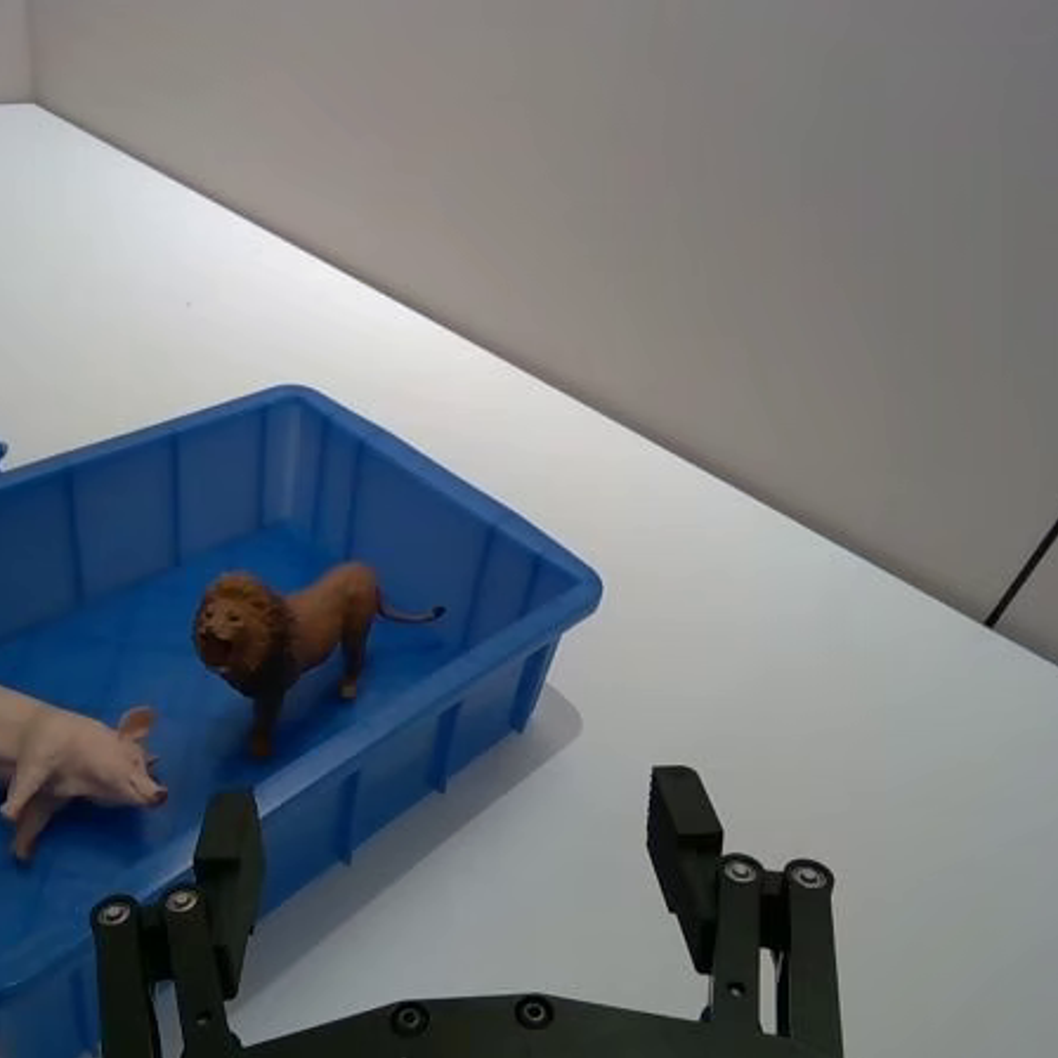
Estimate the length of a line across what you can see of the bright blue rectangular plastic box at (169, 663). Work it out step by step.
True size ~ 17.9 cm
Edge pixels: (22, 467), (325, 869)
Size in the image = sqrt((325 - 22)**2 + (869 - 467)**2) = 503 px
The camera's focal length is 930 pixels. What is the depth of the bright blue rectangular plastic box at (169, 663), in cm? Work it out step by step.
Distance = focal length * true size / size in the image = 930 * 17.9 / 503 = 33.1 cm
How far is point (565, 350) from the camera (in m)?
0.615
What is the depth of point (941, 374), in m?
0.465
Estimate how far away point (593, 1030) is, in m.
0.107
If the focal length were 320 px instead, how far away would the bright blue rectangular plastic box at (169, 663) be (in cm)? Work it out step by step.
Distance = focal length * true size / size in the image = 320 * 17.9 / 503 = 11.4 cm
